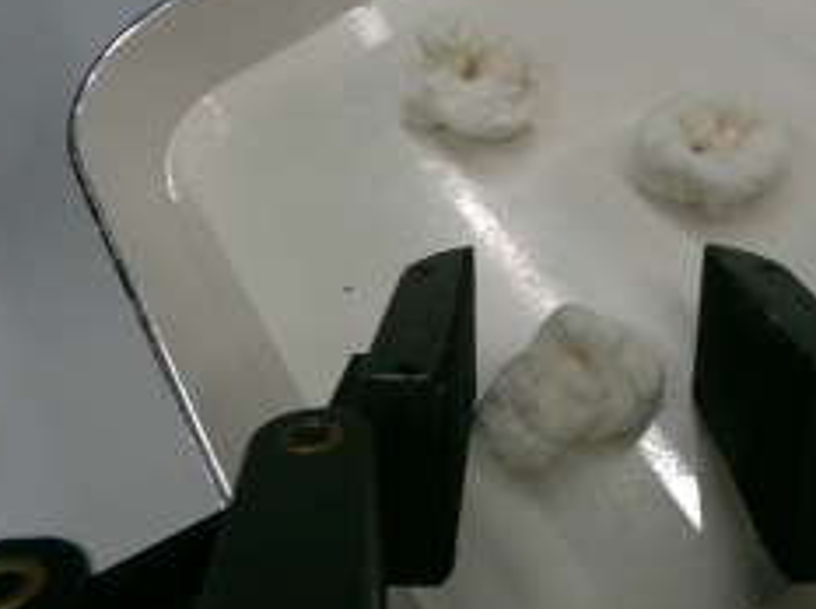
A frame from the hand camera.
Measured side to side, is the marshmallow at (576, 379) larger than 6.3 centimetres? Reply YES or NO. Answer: NO.
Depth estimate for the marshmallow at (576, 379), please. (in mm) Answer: The z-distance from the camera to the marshmallow at (576, 379) is 106 millimetres.
